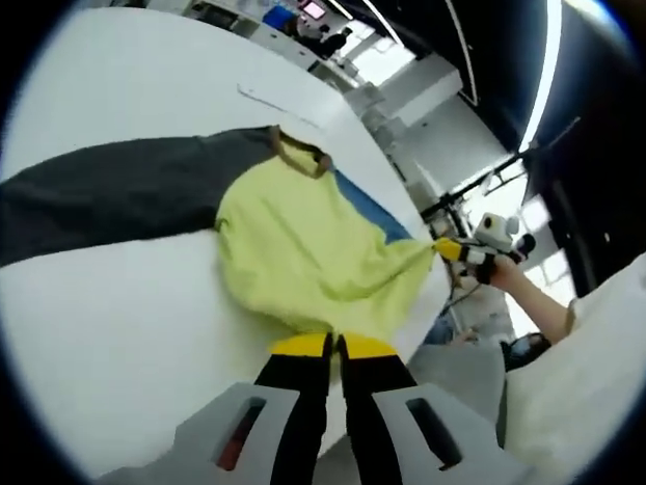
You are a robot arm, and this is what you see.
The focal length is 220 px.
Q1. How far off is the point at (337, 172) from whoever took this picture? Give it in inches.
A1. I'd estimate 17.1 inches.

Q2. How far off is the point at (328, 230) from whoever took this picture? Give it in inches.
A2. I'd estimate 12.9 inches.

Q3. How far off is the point at (315, 71) from whoever took this picture? Give it in inches.
A3. I'd estimate 100.4 inches.

